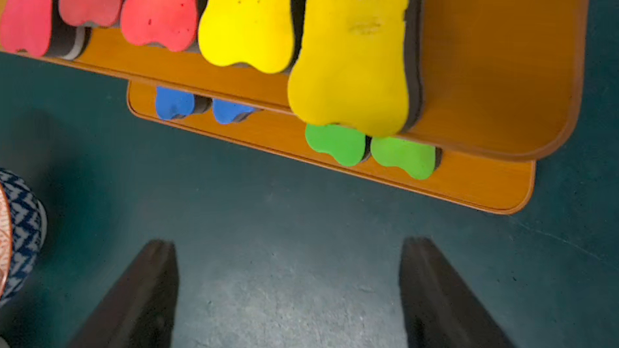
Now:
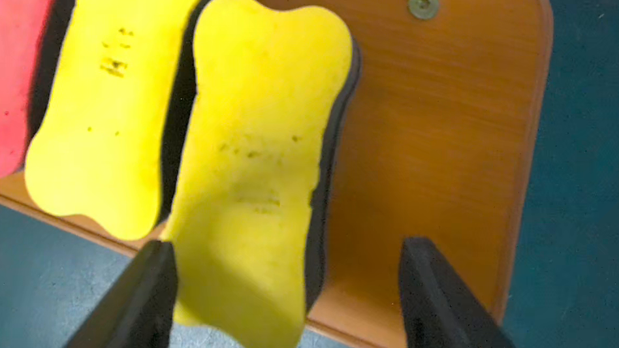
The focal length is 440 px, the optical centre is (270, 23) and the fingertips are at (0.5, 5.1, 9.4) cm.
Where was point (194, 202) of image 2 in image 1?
[317, 37]
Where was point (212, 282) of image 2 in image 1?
[335, 88]
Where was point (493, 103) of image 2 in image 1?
out of view
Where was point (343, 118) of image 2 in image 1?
out of view
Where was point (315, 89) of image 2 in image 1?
out of view
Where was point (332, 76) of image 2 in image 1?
out of view
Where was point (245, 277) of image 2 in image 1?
[360, 81]
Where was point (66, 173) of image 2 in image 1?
[227, 35]
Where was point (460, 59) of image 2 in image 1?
out of view
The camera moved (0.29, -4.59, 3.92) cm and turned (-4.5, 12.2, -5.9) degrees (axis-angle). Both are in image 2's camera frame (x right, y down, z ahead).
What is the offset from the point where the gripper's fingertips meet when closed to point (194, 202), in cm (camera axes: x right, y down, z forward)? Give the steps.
Match in image 1: (317, 37)
Lens distortion: small
Corrected for the turn = (317, 37) rotated by (4.5, -12.2, 5.9) degrees = (223, 2)
Shift in y = 2 - 202 = -200 px
Pixels from centre = 2 - 23 = -21 px
Depth = (focal length * move down - pixels from centre * move ahead) / shift = (440 * (-4.59) - (-21) * 3.92) / (-200) = (-2019.6 - (-82.32)) / (-200) = -1937.28 / (-200) = 9.7 cm
Right of the camera ≈ -1.7 cm
Down from the camera ≈ 3.7 cm
Offset = (right, down, depth) - fingertips = (-1.7, 3.7, 9.7) - (0.5, 5.1, 9.4) = (-2.2, -1.4, 0.3) cm
Would closing now pinch that exact spot? maybe
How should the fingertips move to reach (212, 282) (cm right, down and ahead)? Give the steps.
Match in image 1: (335, 88)
Lens distortion: small
Corrected for the turn = (335, 88) rotated by (4.5, -12.2, 5.9) degrees = (236, 54)
Shift in y = 54 - 282 = -228 px
Pixels from centre = 54 - 23 = 31 px
Depth = (focal length * move down - pixels from centre * move ahead) / shift = (440 * (-4.59) - 31 * 3.92) / (-228) = (-2019.6 - 121.52) / (-228) = -2141.12 / (-228) = 9.4 cm
Right of the camera ≈ -1.3 cm
Down from the camera ≈ 5.2 cm
Offset = (right, down, depth) - fingertips = (-1.3, 5.2, 9.4) - (0.5, 5.1, 9.4) = (-1.8, 0.1, 0.0) cm
Would closing now pinch that exact spot? yes
